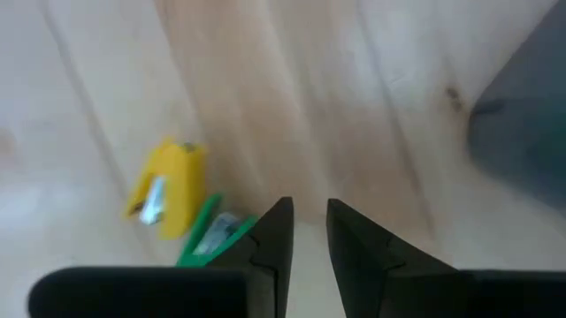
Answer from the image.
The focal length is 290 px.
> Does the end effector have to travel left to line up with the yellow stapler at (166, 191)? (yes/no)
yes
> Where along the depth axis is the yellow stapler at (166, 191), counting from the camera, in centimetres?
approximately 10.7 cm
